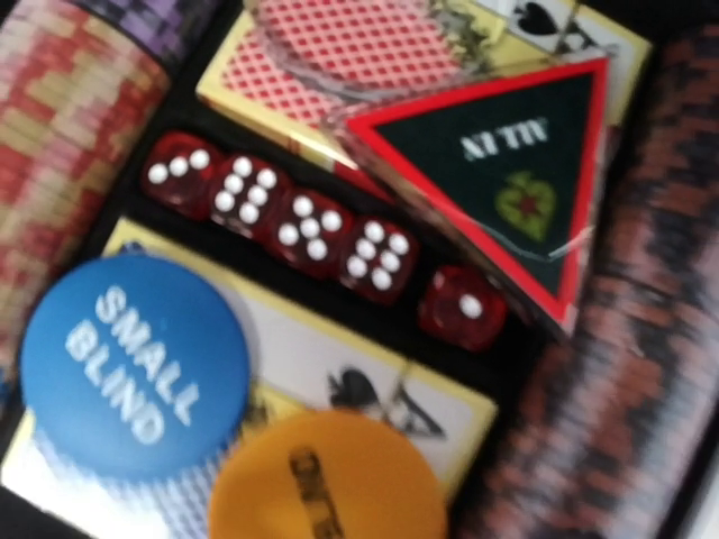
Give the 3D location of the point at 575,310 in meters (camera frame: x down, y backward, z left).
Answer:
(0.008, -0.114, -0.046)

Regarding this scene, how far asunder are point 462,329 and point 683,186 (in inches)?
2.24

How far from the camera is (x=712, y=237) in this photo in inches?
4.19

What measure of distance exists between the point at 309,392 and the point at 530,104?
7.5 cm

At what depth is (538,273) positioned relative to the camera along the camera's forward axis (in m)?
0.111

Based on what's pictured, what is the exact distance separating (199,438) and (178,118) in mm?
70

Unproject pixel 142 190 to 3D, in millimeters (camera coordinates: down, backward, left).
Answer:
(-18, -122, 47)

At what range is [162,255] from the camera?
117 millimetres

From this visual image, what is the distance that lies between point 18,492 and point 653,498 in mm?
133

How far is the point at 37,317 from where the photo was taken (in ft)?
0.359

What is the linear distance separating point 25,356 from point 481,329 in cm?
9.8

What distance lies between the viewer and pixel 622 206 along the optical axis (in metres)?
0.118

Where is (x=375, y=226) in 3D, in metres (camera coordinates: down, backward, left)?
(-0.009, -0.124, -0.005)

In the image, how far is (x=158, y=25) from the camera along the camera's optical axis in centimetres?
10.9

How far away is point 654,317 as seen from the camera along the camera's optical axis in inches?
4.17

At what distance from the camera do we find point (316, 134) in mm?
121

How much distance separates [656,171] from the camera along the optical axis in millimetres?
116
